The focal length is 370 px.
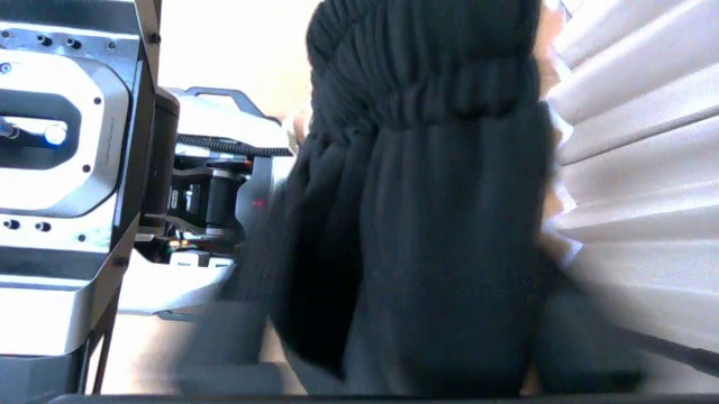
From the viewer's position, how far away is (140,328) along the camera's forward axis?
0.95m

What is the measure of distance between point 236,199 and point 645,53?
1.05 meters

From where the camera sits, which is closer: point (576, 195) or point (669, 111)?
point (669, 111)

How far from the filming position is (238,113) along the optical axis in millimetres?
925

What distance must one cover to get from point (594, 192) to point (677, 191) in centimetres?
28.4

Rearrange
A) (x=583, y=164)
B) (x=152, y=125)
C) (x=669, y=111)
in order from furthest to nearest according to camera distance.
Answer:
1. (x=583, y=164)
2. (x=669, y=111)
3. (x=152, y=125)

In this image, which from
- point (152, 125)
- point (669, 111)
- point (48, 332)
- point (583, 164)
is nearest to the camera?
point (48, 332)

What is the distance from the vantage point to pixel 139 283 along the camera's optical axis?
0.87m

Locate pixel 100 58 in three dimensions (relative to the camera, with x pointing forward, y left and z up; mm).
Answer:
(332, 236, 129)

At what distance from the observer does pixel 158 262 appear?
89.3 centimetres

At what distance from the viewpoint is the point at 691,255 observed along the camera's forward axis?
792mm

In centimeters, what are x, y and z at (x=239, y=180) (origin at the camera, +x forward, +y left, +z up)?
(91.9, 29.6, 4.8)

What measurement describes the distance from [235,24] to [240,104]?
1.377 feet

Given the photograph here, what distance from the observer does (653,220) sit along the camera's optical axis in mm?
878

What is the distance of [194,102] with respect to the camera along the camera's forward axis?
914 millimetres

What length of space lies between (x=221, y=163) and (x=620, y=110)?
1055 mm

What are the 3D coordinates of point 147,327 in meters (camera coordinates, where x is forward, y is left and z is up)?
(0.963, 0.559, -0.343)

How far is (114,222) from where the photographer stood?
0.32 meters

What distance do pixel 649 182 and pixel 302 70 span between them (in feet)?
3.34

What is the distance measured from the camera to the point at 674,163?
0.80m

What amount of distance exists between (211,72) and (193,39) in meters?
0.12

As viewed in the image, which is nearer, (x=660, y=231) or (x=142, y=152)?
(x=142, y=152)

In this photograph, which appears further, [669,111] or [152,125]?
[669,111]
